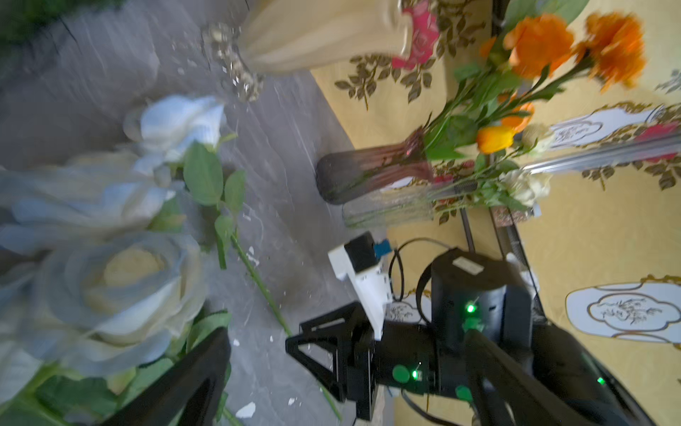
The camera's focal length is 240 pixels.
Q: I want the one farther from the camera, pixel [243, 201] or pixel [204, 341].
A: pixel [243, 201]
Q: Please tell me the depth of pixel [577, 207] as seen from the camera. In meters, please. Number only.
A: 0.727
Q: For pixel [128, 309] and pixel [250, 67], whose distance to the camera is larger?
A: pixel [250, 67]
Q: From the camera, how far is pixel [242, 225], in meters? Number only.
A: 0.293
Q: What distance separates pixel [142, 304] from the camera, in meters? Number only.
A: 0.120
